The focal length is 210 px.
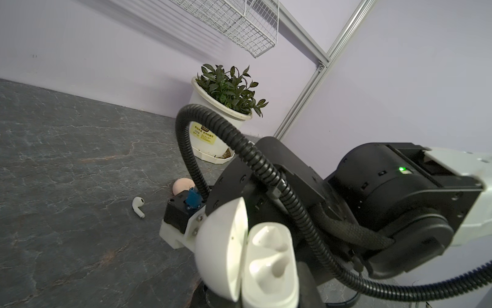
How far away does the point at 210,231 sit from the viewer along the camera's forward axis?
0.254ft

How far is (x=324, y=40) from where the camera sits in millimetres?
776

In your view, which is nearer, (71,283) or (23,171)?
(71,283)

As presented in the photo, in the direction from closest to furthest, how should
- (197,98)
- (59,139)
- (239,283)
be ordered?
(239,283), (59,139), (197,98)

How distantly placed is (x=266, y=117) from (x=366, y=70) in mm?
422

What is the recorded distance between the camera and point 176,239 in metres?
0.22

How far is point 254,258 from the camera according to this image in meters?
0.07

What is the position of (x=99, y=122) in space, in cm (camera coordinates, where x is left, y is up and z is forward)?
(29.2, 5.8, 44.5)

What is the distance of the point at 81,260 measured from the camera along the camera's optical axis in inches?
9.89

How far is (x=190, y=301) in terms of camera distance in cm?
26.9

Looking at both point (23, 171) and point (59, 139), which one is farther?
point (59, 139)

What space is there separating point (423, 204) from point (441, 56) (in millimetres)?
767

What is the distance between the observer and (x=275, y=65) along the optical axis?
29.13 inches

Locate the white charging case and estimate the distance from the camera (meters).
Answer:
(269,265), 0.070 meters

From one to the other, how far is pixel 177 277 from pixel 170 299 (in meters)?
0.03

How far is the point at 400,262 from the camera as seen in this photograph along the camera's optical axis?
122 millimetres

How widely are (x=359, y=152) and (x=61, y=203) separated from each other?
1.187ft

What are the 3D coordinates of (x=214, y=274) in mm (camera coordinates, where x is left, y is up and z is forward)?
(10, -38, 69)
